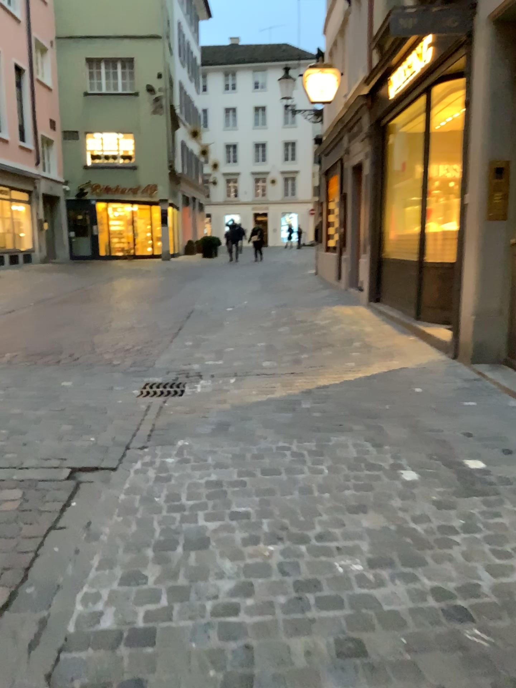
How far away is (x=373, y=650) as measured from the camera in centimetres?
168

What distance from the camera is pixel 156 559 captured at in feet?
7.17

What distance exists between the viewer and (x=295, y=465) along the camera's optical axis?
3.00 m

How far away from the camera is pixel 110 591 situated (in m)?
2.00

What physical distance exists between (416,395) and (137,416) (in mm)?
1969

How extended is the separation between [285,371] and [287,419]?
1139mm

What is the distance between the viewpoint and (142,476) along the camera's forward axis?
292 cm

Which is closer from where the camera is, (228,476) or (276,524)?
(276,524)

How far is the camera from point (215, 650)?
1.70 metres

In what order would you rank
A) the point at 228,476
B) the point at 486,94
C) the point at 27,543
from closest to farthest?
the point at 27,543 → the point at 228,476 → the point at 486,94

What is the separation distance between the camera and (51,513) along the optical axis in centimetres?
254

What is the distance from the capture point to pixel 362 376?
4.59 m

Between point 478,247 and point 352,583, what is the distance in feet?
11.3

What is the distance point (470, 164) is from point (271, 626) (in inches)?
160

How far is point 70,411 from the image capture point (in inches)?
154

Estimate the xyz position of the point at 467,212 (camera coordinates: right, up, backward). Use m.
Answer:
(1.76, 1.03, -4.75)

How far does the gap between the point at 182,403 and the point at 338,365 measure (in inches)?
59.0

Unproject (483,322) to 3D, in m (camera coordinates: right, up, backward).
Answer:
(1.88, 0.12, -4.73)

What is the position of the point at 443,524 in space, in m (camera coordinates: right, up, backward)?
(0.78, -0.78, -2.38)

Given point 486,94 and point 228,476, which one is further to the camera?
point 486,94

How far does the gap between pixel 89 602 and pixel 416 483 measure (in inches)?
62.1

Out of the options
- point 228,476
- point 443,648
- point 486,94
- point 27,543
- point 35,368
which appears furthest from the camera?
point 35,368

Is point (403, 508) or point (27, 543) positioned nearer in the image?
point (27, 543)
